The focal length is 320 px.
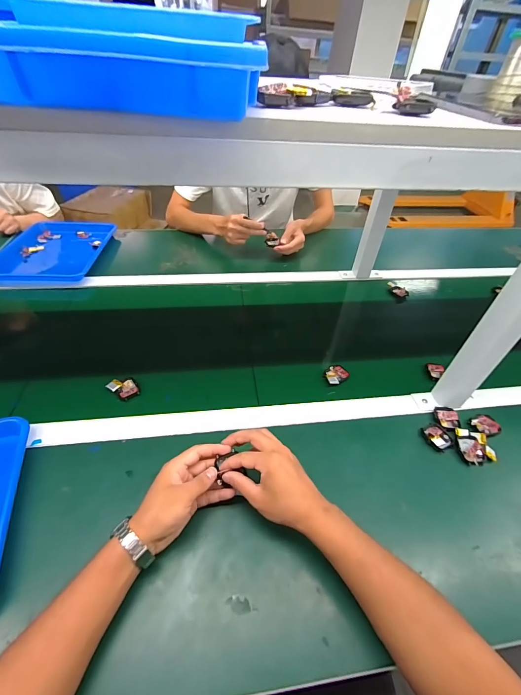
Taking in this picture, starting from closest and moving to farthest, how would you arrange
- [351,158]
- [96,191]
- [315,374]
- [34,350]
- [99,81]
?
[99,81]
[351,158]
[315,374]
[34,350]
[96,191]

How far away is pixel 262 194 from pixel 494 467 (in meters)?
0.940

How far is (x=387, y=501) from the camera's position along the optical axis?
17.60 inches

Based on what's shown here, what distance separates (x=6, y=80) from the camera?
222 millimetres

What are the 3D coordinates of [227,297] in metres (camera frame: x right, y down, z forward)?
(-0.134, -0.199, 1.267)

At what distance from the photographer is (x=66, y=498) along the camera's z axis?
43.4 centimetres

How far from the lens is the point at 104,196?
2.257 m

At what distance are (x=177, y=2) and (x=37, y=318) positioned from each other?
105.0 cm

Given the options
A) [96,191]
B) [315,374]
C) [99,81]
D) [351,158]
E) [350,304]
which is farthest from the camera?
[96,191]

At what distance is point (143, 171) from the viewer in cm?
28.2

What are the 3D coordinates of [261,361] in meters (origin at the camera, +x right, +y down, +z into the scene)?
(0.003, 0.059, 1.384)

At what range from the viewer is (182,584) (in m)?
0.367

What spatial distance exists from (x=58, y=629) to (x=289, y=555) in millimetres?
247

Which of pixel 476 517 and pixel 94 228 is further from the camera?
pixel 94 228

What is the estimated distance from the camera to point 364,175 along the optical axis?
31.4 centimetres

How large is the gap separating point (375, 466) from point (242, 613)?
0.849ft

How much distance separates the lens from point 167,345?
1359mm

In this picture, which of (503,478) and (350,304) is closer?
(503,478)

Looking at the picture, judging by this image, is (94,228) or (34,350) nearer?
(94,228)

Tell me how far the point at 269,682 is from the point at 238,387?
408 millimetres

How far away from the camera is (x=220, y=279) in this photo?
885 millimetres

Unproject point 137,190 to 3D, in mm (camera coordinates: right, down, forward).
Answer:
(-875, -1113, 2244)

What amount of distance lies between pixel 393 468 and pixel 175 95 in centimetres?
51.2
